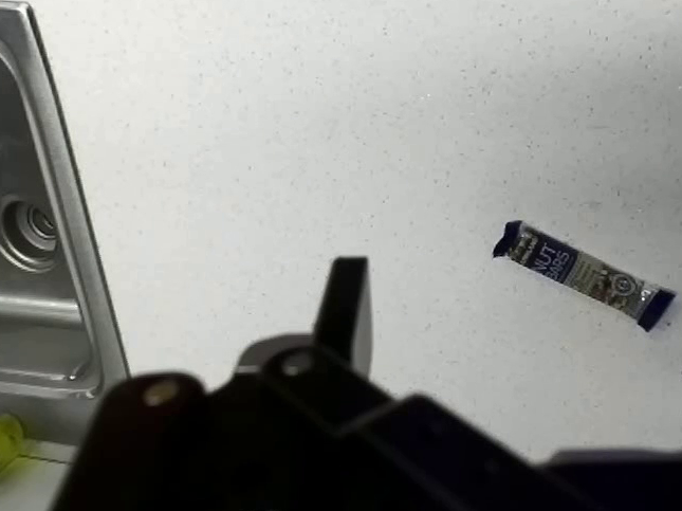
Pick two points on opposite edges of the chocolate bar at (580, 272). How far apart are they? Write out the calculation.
True size ~ 16.5 cm
Opposite edges: (503, 235), (664, 314)
Apparent size = sqrt((664 - 503)**2 + (314 - 235)**2) = 179 px
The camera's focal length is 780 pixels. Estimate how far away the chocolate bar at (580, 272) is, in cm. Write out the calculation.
Depth = focal length * true size / apparent size = 780 * 16.5 / 179 = 71.9 cm
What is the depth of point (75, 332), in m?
1.038
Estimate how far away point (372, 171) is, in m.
0.734
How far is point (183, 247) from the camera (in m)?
0.829
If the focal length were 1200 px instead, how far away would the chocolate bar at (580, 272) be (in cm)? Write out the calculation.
Depth = focal length * true size / apparent size = 1200 * 16.5 / 179 = 110.6 cm
